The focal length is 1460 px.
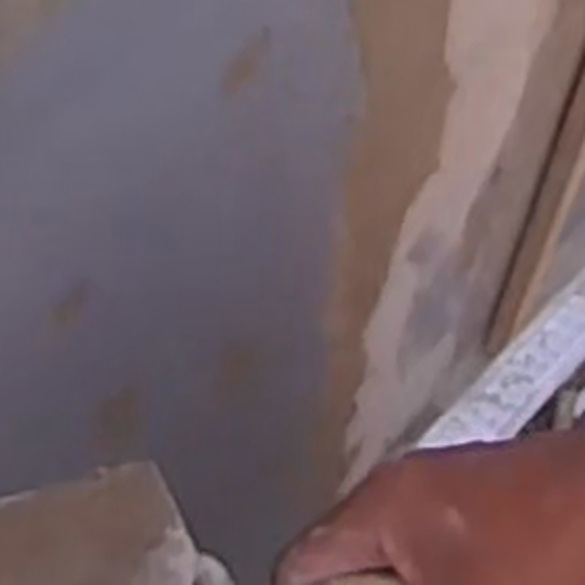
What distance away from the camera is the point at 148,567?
0.450 m

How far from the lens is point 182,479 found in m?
1.577

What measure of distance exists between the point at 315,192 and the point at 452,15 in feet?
0.684

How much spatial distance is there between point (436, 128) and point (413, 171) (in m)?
0.060

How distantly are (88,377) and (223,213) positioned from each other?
17.6cm

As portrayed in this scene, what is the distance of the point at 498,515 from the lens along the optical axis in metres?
0.447

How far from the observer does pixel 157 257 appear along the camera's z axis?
116.1cm

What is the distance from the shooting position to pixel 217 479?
5.382 ft

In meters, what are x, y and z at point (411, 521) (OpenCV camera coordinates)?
(0.038, 0.073, 0.460)

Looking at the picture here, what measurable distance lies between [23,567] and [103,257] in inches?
25.14

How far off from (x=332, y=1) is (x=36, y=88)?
1.164 feet

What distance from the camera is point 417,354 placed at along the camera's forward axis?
7.389ft

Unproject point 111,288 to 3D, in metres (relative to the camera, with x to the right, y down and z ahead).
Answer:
(-0.140, -0.003, 1.122)

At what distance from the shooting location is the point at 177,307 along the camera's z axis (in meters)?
1.263

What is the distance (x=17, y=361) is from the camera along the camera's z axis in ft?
3.546

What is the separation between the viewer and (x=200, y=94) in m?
1.045

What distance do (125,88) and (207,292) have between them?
0.374 m

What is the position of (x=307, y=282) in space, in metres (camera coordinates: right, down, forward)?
(0.015, -0.011, 1.547)
